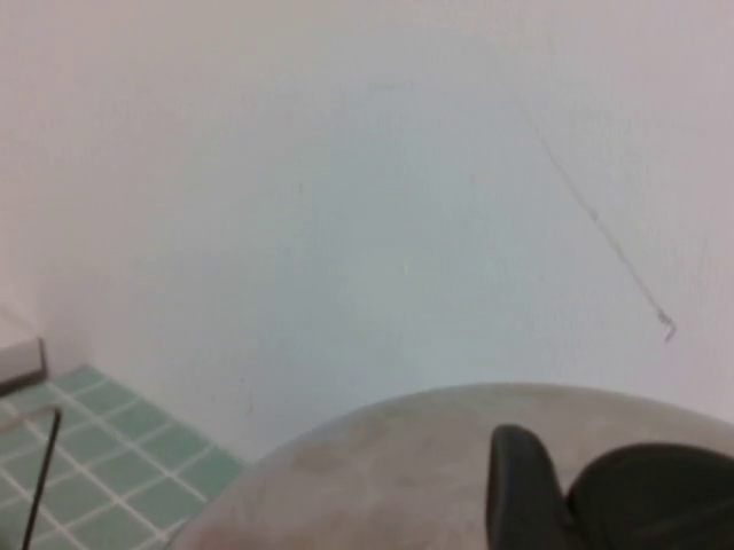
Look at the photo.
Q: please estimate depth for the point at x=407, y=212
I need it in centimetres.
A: approx. 36.9 centimetres
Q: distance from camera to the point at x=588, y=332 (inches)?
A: approx. 12.5 inches
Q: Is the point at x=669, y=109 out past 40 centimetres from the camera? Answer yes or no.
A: no
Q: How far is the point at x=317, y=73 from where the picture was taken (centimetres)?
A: approx. 38.2 centimetres
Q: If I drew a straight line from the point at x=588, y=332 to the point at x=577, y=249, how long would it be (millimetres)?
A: approx. 40 millimetres
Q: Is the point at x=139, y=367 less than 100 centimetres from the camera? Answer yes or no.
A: yes
